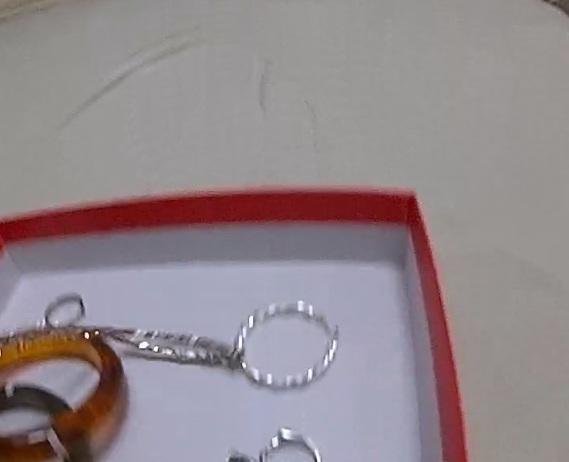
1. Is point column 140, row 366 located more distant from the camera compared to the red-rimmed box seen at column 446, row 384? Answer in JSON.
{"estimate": true}
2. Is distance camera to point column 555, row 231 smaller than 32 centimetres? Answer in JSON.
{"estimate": true}
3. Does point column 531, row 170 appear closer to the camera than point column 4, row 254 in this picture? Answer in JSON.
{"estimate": false}
